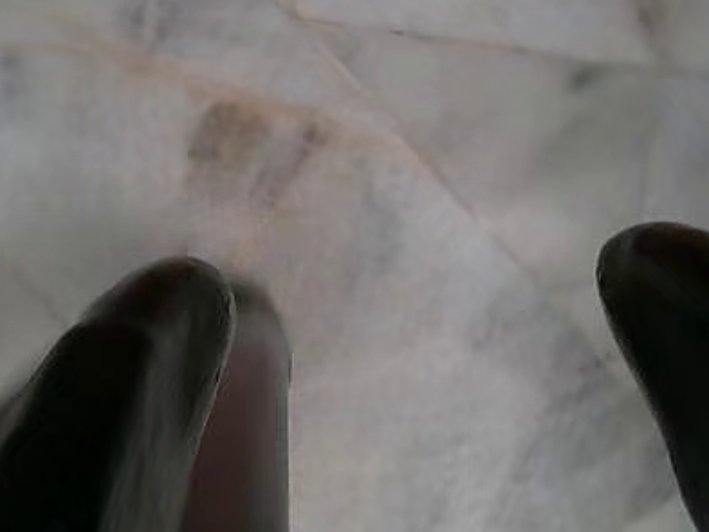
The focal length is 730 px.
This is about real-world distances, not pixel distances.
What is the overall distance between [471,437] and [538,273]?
0.158 m

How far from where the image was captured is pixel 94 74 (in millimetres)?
607

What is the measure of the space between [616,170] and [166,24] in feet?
1.336

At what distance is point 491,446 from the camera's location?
0.666 meters

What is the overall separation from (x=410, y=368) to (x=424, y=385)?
20mm

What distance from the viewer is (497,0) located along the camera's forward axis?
2.078 feet

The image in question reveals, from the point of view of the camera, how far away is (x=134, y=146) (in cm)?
61.5

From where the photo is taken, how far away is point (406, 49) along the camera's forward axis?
62.9cm

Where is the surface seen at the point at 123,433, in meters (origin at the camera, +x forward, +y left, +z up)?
(0.061, 0.020, -0.014)

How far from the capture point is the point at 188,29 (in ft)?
2.006

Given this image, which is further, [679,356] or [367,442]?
[367,442]

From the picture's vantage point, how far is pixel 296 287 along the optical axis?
0.636 meters

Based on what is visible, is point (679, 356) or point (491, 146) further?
point (491, 146)

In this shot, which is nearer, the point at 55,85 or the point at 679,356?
the point at 679,356

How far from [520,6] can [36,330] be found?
19.72 inches

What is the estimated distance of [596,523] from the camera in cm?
68.4

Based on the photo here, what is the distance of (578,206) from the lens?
656mm

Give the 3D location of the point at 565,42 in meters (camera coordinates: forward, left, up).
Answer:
(0.643, -0.180, 0.191)

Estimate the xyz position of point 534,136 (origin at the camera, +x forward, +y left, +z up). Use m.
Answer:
(0.647, -0.155, 0.112)

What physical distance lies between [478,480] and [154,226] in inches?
14.46

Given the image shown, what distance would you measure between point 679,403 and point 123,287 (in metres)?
0.067
